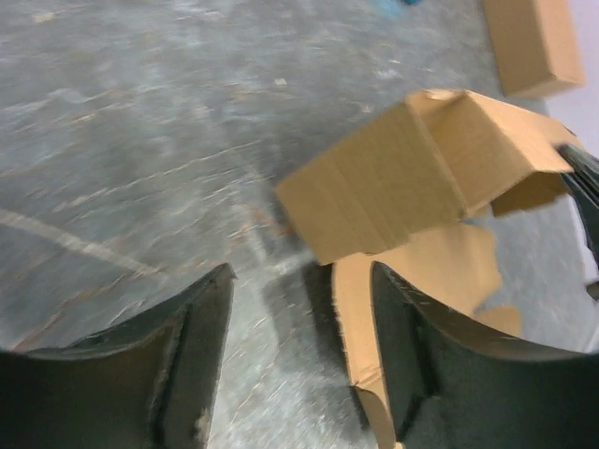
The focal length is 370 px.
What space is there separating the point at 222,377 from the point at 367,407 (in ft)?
0.347

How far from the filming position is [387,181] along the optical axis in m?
0.159

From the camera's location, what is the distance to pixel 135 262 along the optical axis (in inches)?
6.43

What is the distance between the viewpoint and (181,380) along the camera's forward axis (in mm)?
90

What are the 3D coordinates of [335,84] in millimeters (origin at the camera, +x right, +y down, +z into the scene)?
(22, -104, 270)

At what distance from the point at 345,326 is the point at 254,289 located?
67mm

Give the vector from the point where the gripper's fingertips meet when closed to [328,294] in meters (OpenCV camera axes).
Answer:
(0.018, 0.025, 0.087)

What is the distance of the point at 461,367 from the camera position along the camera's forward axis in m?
0.065

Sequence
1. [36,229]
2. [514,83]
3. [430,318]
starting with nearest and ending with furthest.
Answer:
[430,318] → [36,229] → [514,83]

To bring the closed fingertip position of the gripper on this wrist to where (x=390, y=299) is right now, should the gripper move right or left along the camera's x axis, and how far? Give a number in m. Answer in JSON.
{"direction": "right", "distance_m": 0.030}

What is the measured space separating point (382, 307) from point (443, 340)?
5.5 centimetres

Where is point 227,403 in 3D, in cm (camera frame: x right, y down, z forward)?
(-3.9, 8.9, 18.2)

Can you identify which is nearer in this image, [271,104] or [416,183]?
[416,183]

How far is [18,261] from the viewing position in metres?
0.137

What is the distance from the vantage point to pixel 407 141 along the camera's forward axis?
0.486 ft

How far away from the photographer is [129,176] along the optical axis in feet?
0.548

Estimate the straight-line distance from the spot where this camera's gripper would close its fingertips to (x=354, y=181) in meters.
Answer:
0.051

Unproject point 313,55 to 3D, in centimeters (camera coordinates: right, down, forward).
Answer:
(0.5, -12.0, 25.9)

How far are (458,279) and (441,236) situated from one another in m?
0.047

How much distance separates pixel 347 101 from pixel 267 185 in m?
0.107

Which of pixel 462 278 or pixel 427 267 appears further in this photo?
pixel 462 278

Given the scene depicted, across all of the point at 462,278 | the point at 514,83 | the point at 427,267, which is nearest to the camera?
the point at 427,267

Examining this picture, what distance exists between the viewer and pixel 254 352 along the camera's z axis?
0.642ft

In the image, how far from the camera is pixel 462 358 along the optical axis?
2.54 inches

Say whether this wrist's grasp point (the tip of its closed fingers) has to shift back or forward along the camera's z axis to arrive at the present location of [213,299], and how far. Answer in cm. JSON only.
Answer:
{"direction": "back", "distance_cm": 2.9}

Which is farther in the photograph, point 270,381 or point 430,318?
point 270,381

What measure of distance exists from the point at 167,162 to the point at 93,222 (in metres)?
0.044
